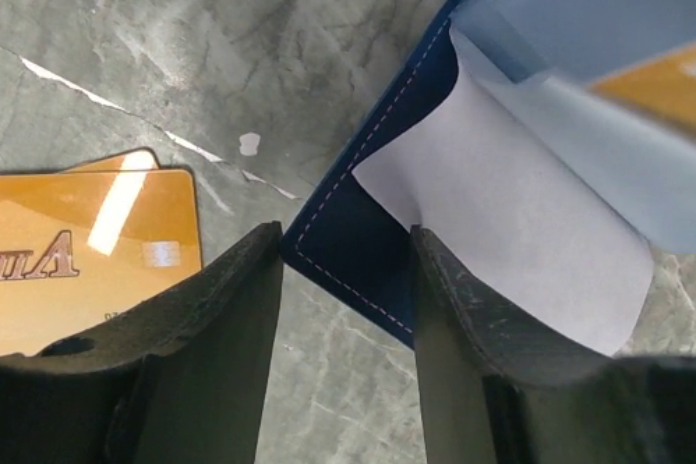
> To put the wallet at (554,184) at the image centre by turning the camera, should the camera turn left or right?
right
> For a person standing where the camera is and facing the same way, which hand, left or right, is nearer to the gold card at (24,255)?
left
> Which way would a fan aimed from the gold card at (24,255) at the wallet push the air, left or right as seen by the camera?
right
